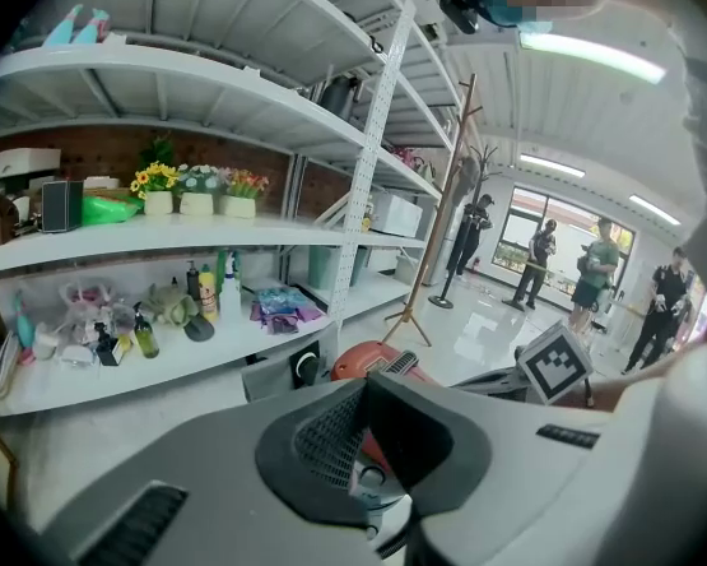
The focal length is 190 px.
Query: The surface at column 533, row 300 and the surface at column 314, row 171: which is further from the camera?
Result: surface at column 533, row 300
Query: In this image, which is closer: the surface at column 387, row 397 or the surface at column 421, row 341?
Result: surface at column 387, row 397
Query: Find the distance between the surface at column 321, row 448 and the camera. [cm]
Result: 7
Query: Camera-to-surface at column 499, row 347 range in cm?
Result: 132
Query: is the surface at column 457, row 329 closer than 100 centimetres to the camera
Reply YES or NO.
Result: NO.
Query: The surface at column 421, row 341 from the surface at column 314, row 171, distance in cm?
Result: 142
